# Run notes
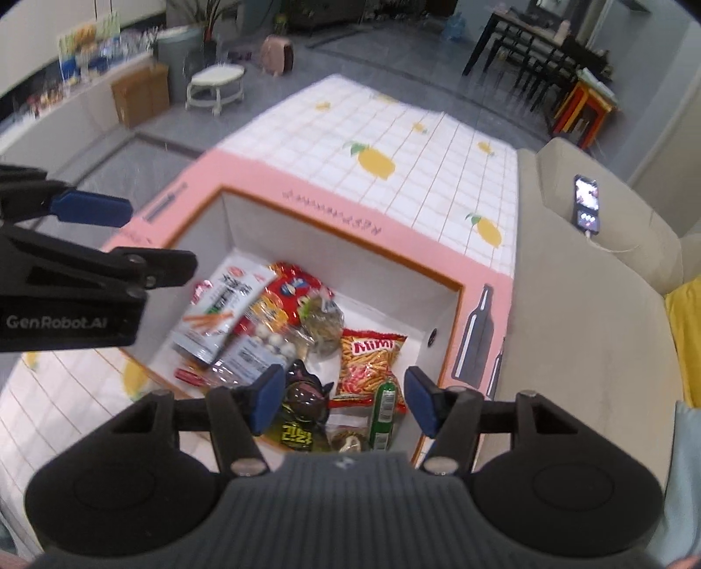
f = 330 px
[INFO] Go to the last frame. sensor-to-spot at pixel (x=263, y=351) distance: 0.33 metres
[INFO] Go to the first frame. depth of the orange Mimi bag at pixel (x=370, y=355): 0.34 metres
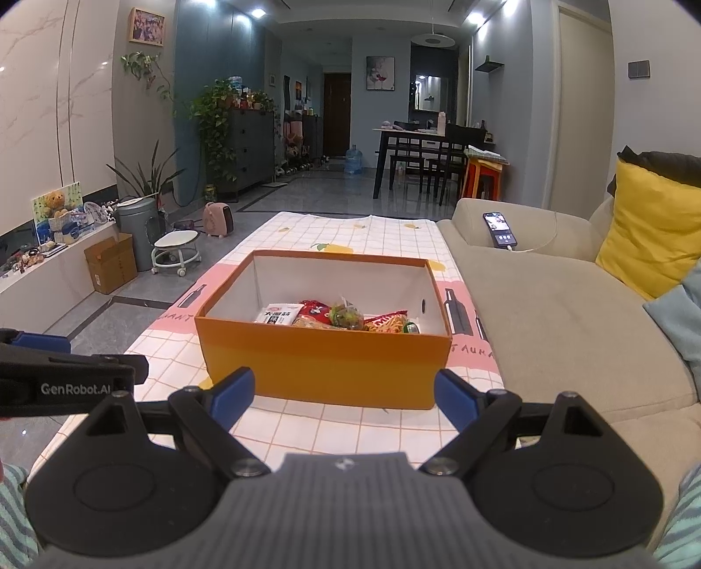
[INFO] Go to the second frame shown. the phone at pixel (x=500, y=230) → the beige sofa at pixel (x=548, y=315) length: 0.47 metres
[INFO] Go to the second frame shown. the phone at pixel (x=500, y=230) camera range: 0.98 metres
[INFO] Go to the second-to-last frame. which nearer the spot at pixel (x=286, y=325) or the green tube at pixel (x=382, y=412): The green tube at pixel (x=382, y=412)
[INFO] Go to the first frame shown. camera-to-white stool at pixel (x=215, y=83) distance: 1.17 metres
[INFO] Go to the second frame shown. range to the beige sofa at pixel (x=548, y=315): 0.59 metres
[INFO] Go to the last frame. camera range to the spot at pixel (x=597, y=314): 0.58 metres
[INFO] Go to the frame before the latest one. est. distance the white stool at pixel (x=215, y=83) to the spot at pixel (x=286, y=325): 1.38 metres
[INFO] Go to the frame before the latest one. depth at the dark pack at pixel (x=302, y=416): 0.31 metres
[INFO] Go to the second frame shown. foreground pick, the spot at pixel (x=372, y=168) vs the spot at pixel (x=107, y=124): The spot at pixel (x=107, y=124)
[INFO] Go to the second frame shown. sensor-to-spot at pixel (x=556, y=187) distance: 2.17 metres
